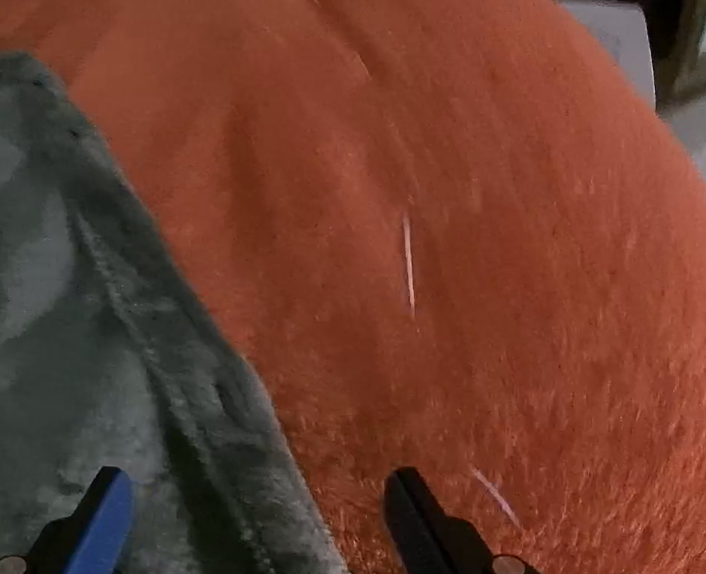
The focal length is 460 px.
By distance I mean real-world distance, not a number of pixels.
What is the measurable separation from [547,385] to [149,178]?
222 millimetres

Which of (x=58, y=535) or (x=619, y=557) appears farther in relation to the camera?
(x=619, y=557)

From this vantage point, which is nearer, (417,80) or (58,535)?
(58,535)

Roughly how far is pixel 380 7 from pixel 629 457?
27.1 centimetres

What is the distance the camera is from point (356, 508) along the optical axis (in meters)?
0.16

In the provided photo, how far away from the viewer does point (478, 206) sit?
0.19 metres

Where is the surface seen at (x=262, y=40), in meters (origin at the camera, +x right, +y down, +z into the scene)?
(-0.049, -0.158, 0.261)

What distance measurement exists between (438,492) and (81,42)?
437 mm

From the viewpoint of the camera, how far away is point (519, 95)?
21.0 cm

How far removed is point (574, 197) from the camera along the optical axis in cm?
18.5

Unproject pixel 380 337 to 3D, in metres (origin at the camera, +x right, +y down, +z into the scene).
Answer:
(0.011, 0.020, 0.180)

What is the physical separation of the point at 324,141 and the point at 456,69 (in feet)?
0.27

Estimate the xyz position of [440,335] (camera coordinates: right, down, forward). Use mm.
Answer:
(34, 18, 176)

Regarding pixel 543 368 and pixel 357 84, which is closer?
pixel 543 368

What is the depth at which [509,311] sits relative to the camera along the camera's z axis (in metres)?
0.17

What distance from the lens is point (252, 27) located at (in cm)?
26.9

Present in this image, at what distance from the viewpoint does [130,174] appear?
0.24m

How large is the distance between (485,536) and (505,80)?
20.8 centimetres

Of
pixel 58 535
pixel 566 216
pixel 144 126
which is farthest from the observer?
pixel 144 126

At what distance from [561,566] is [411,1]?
11.84 inches

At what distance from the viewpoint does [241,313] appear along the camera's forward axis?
196mm

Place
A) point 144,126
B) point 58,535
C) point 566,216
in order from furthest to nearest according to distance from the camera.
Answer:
point 144,126
point 566,216
point 58,535

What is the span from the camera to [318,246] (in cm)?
20.0
